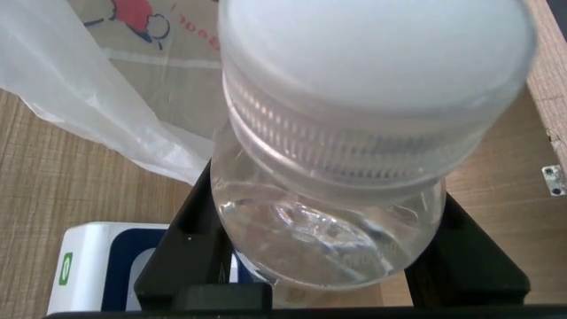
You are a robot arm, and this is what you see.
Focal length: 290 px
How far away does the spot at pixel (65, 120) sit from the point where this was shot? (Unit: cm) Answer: about 19.6 cm
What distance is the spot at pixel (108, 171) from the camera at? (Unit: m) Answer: about 0.223 m
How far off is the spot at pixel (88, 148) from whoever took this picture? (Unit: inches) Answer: about 8.6 in
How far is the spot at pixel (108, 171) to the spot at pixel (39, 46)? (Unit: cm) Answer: about 9.8 cm
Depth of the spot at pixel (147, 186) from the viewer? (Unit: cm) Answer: about 24.0 cm
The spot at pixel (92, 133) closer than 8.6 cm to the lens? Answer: no
